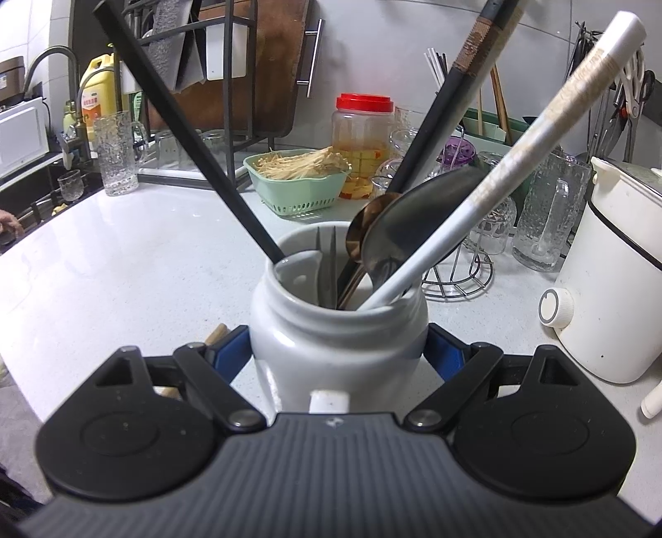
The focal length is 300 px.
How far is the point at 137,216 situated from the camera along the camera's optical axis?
1.319 feet

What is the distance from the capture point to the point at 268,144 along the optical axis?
566 mm

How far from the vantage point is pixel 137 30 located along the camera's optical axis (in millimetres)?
370

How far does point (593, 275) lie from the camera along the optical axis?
195 millimetres

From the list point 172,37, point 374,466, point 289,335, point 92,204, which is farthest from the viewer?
point 92,204

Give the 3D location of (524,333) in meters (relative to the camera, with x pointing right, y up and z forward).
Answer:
(0.188, -0.078, 0.253)

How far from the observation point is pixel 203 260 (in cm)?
32.0

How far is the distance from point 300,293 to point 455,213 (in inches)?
2.69

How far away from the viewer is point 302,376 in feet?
0.308

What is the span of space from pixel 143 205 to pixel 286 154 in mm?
258

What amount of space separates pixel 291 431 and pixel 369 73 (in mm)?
546

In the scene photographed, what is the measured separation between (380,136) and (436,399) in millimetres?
439

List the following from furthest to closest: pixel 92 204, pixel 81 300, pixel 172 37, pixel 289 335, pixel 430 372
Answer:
pixel 92 204 → pixel 172 37 → pixel 81 300 → pixel 430 372 → pixel 289 335

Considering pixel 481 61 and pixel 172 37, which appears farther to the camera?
pixel 172 37

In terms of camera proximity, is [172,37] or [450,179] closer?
[450,179]

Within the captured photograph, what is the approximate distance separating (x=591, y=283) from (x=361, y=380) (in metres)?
0.241

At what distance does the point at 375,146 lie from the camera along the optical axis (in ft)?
1.466

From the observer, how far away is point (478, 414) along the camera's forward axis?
5.1 cm

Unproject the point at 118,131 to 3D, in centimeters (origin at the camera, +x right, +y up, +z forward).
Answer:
(-40.1, 22.8, 42.6)

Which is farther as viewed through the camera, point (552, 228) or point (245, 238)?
point (245, 238)

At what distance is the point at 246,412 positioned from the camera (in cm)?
5.5

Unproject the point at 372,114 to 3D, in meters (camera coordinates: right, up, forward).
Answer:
(0.056, 0.209, 0.420)

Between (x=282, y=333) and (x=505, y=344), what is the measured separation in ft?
0.773
